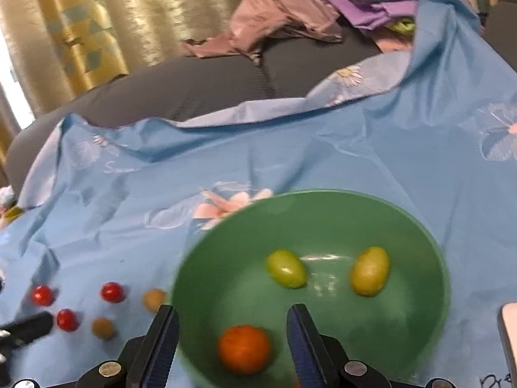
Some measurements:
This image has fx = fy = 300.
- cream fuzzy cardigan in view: no
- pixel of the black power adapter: not found
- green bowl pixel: column 308, row 285
